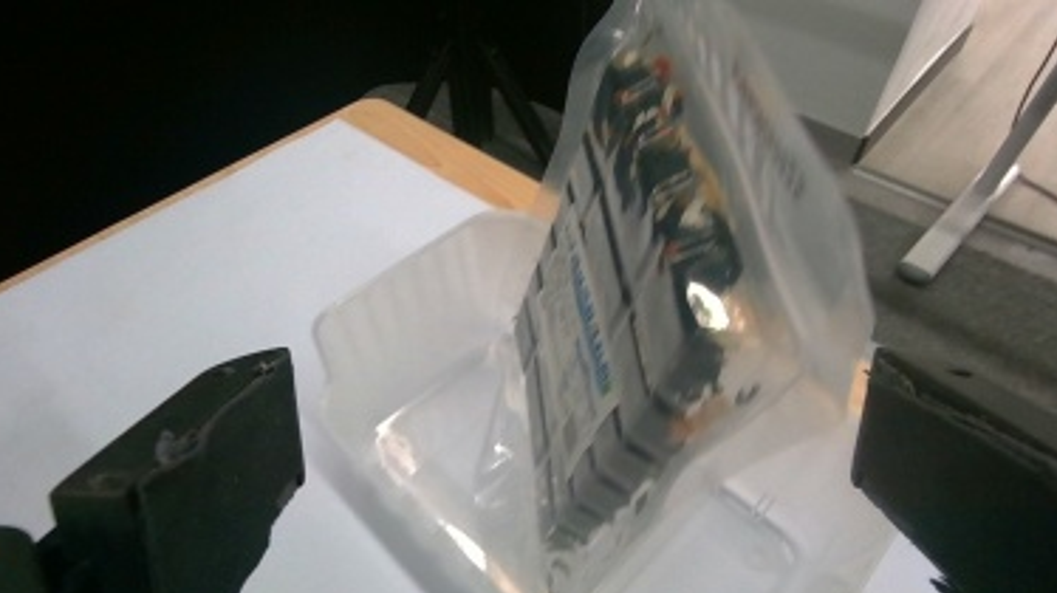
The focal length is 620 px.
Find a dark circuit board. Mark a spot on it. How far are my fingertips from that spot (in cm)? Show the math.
Where the fingertips would meet: at (573, 374), depth ≈ 11.2 cm
Dark circuit board: at (659, 283), depth ≈ 17.1 cm
Forward = object depth - fingertip depth = 17.1 - 11.2 = 5.9 cm
Right of the fingertips ≈ 2.9 cm
Down from the fingertips ≈ -2.2 cm
Straight-line distance = sqrt(forward^2 + right^2 + down^2) = sqrt(5.9^2 + 2.9^2 + (-2.2)^2) = 6.9 cm
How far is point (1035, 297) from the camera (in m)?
1.246
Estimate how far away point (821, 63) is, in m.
1.462
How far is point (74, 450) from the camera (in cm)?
34.6
